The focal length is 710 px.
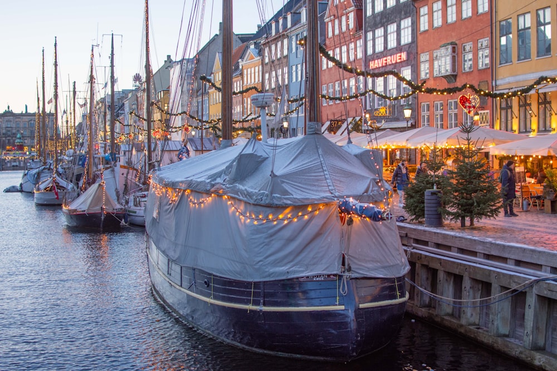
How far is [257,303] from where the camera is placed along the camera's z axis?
42.7 ft

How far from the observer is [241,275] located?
13273 mm

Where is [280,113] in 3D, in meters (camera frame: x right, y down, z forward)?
(0.04, -1.45, 14.16)

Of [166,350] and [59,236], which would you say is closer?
[166,350]

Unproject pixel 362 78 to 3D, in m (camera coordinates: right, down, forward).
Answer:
(6.53, -8.28, 54.69)

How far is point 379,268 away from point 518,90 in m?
18.9

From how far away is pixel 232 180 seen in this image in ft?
46.9

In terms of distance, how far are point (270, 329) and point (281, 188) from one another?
8.57 feet

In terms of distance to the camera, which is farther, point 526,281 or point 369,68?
point 369,68

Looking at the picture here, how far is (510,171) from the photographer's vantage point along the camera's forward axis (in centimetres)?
2205

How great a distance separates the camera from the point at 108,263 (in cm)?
2627

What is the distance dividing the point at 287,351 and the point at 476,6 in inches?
1235

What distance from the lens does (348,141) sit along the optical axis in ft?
51.5

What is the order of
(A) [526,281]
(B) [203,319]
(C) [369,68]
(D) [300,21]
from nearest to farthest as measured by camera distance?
(A) [526,281]
(B) [203,319]
(C) [369,68]
(D) [300,21]

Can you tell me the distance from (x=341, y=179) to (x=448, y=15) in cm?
3173

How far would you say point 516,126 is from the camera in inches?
1385

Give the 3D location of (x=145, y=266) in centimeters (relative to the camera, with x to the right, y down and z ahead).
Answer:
(-484, 293, 2562)

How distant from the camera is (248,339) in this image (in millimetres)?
13609

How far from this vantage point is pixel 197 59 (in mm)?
27750

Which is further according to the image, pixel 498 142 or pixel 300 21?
pixel 300 21

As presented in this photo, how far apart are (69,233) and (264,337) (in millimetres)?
25956

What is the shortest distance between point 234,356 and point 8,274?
1362cm

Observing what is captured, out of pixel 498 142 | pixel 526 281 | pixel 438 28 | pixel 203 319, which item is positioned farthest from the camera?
pixel 438 28
